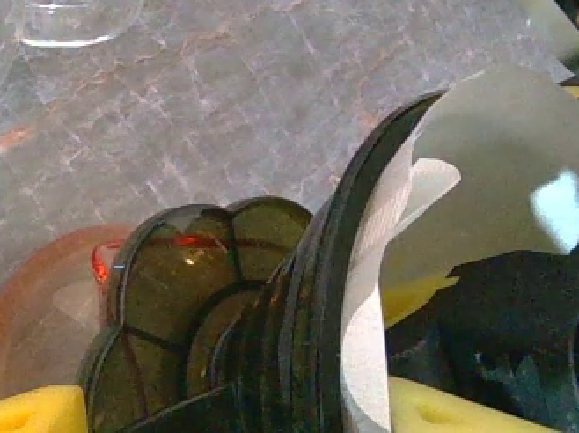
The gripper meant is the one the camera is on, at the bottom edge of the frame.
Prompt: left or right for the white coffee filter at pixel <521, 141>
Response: right

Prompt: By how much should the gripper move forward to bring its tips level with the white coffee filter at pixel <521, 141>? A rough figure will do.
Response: 5 centimetres

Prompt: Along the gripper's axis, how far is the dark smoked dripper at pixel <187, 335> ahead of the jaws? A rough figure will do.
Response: 6 centimetres

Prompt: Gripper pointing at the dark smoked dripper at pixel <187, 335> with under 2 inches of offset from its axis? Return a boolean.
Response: true

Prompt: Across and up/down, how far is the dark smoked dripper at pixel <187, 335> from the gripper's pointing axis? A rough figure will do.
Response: 1 centimetre left and 3 centimetres down

